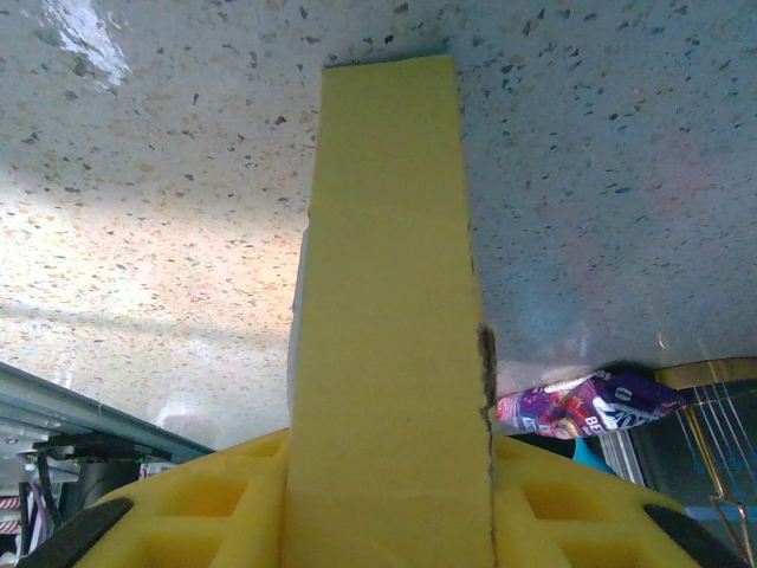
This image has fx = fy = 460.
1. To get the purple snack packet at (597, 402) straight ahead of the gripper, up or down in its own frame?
down
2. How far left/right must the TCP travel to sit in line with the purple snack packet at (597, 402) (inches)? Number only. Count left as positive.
-7.7
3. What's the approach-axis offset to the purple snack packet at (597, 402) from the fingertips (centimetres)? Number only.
26.1
